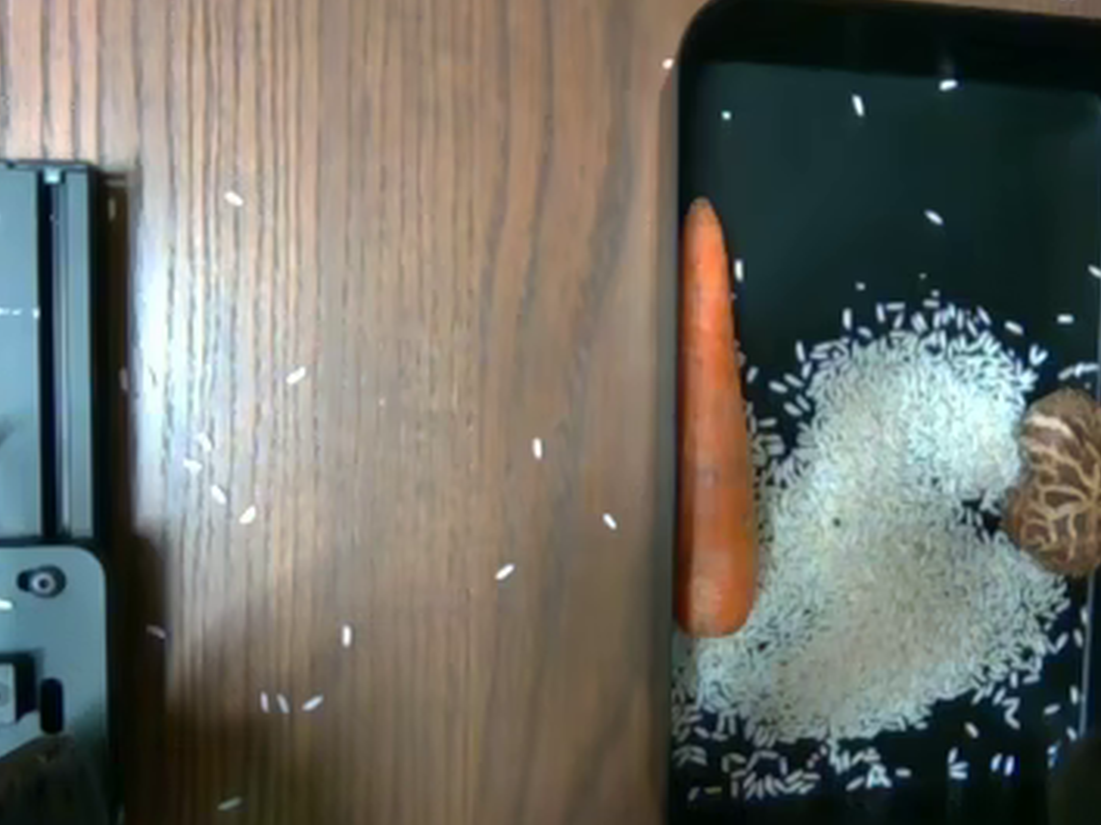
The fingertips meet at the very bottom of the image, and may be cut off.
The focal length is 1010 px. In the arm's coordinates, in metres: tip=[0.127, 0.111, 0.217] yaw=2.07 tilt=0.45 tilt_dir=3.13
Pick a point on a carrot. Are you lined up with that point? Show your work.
Carrot: at (720, 515)
Where the gripper would land: (409, 486)
Error right in the image ≈ 0.093 m
Error up in the image ≈ -0.006 m
Image right, in the arm's axes = (cos(yaw), sin(yaw)) = (cos(2.07), sin(2.07)) = (-0.479, 0.878)
Image up, in the arm's axes = (-sin(yaw), cos(yaw)) = (-0.878, -0.479)
Move = error right × image right + error up × image up = 0.093 × (-0.479, 0.878) + (-0.006) × (-0.878, -0.479) = (-0.039, 0.085) m
Goal = tip + move = (0.127, 0.111) + (-0.039, 0.085) = (0.088, 0.196) m
Distance to move = √((-0.039)² + 0.085²) = 0.094 m
Lined up (within 0.02 m)? 0.094 ≥ 0.02, so no
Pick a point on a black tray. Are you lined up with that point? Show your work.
Black tray: at (1059, 157)
Where the gripper would land: (409, 486)
Error right in the image ≈ 0.225 m
Error up in the image ≈ 0.114 m
Image right, in the arm's axes = (cos(yaw), sin(yaw)) = (cos(2.07), sin(2.07)) = (-0.479, 0.878)
Image up, in the arm's axes = (-sin(yaw), cos(yaw)) = (-0.878, -0.479)
Move = error right × image right + error up × image up = 0.225 × (-0.479, 0.878) + 0.114 × (-0.878, -0.479) = (-0.208, 0.143) m
Goal = tip + move = (0.127, 0.111) + (-0.208, 0.143) = (-0.081, 0.254) m
Distance to move = √((-0.208)² + 0.143²) = 0.252 m
Lined up (within 0.02 m)? 0.252 ≥ 0.02, so no
